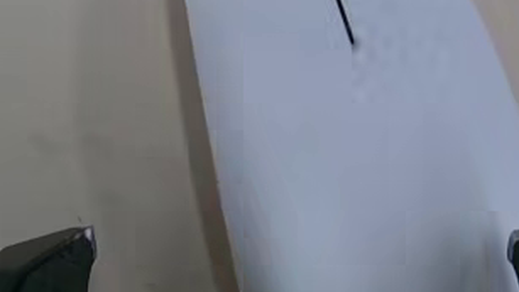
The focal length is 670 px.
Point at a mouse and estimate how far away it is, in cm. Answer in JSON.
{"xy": [376, 171], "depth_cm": 10.6}
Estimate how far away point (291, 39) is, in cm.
11.6
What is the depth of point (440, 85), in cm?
11.4
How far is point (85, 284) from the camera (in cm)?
9.4
